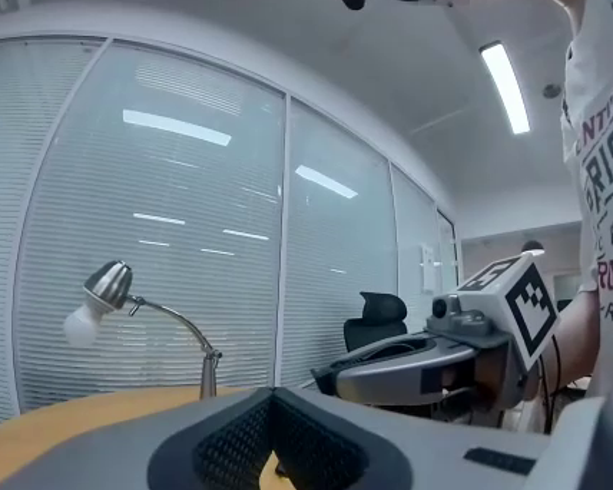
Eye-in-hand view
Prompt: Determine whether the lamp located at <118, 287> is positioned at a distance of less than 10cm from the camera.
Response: No

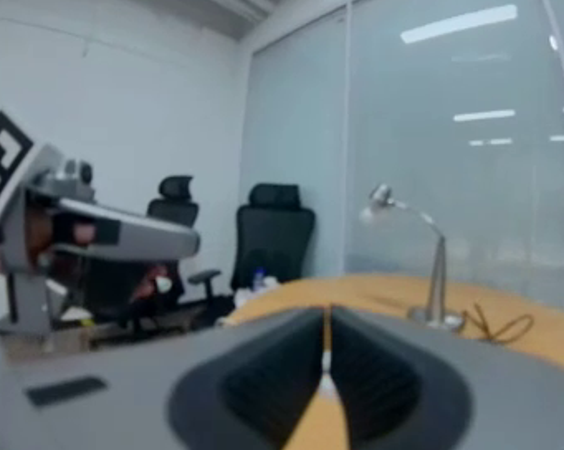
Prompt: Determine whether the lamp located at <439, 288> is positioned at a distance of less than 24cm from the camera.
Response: No

